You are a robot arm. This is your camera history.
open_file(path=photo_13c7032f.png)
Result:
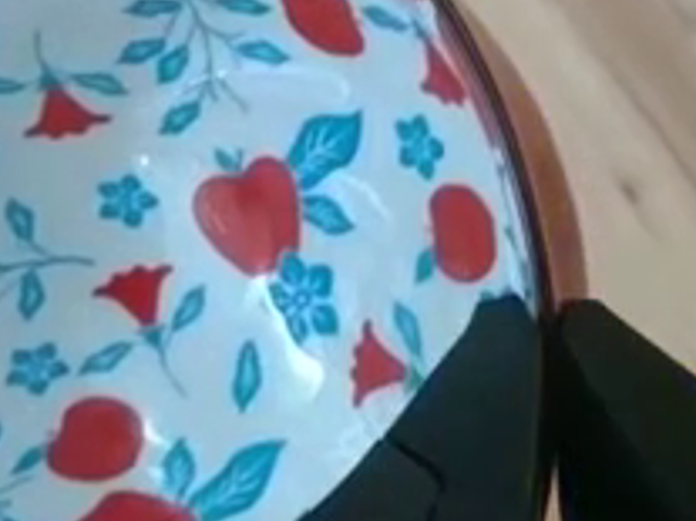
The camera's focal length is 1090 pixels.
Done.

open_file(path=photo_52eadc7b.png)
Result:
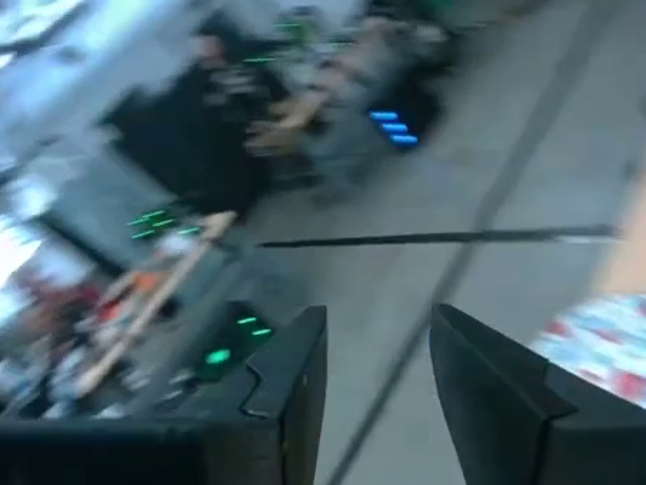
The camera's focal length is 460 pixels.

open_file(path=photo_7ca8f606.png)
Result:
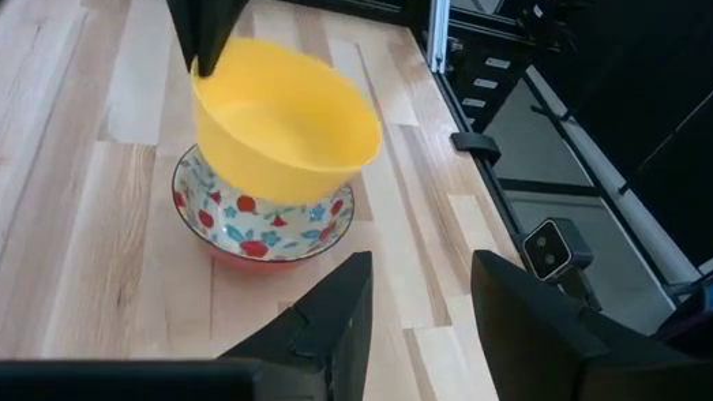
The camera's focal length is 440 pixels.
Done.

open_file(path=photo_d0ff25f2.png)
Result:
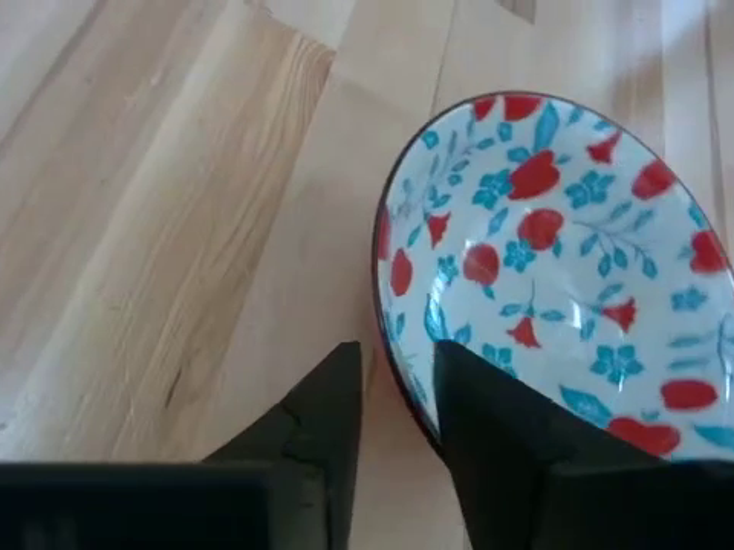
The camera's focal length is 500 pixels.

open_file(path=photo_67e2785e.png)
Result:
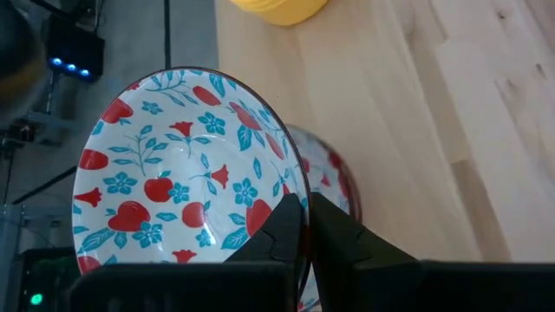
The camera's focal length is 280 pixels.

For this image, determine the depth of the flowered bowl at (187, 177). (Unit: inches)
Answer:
About 5.9 inches
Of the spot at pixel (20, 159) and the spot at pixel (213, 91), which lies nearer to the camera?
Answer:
The spot at pixel (213, 91)
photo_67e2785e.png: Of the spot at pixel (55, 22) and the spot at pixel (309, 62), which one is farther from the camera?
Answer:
The spot at pixel (55, 22)
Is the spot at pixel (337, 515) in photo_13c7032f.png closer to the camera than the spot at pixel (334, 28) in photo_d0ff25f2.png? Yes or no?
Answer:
Yes
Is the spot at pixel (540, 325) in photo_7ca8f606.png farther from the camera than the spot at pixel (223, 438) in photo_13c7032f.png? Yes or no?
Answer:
No
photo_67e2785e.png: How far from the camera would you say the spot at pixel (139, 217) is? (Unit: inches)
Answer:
About 5.8 inches
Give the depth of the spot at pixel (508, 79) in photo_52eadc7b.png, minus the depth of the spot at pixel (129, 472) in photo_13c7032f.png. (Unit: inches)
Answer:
119.4 inches
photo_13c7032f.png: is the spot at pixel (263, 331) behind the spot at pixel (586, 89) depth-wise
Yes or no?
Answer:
No
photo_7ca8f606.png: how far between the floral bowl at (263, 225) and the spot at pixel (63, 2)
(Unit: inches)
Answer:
About 14.9 inches
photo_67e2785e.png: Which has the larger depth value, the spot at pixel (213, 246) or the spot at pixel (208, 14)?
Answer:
The spot at pixel (208, 14)
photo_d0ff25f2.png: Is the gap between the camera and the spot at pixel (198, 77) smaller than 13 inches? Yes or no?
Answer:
Yes
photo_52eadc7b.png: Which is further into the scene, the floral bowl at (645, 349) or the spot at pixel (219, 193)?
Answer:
The spot at pixel (219, 193)
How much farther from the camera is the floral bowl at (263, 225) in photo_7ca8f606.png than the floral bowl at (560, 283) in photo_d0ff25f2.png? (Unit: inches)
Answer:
3.4 inches
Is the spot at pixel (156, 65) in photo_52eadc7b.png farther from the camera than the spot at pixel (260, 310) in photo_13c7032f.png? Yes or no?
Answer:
Yes
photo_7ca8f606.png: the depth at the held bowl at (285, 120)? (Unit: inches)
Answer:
About 11.9 inches
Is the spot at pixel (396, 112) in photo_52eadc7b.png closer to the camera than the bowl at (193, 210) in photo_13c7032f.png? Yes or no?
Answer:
No
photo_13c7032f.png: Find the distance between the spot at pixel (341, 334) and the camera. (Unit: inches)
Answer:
About 6.0 inches
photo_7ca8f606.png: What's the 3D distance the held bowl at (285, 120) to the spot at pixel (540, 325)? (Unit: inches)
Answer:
About 10.1 inches
